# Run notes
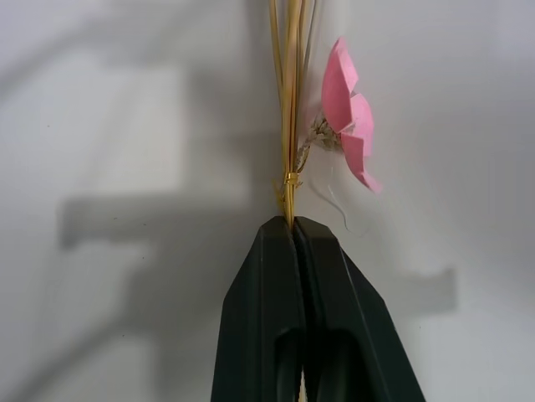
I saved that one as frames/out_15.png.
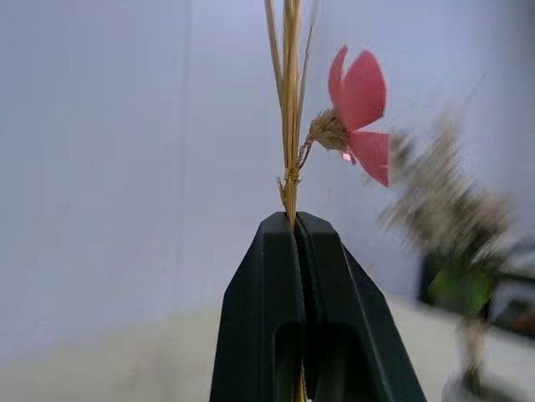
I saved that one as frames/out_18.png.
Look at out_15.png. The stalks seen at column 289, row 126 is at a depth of 11 cm.
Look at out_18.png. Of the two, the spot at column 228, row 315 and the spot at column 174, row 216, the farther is the spot at column 174, row 216.
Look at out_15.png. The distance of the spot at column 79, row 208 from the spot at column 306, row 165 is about 7 cm.
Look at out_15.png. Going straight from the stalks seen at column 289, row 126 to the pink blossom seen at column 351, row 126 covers 2 cm.
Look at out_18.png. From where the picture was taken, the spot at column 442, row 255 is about 32 cm away.
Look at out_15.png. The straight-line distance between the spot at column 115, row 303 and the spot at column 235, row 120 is 7 cm.
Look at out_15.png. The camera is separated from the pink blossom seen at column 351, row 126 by 10 cm.
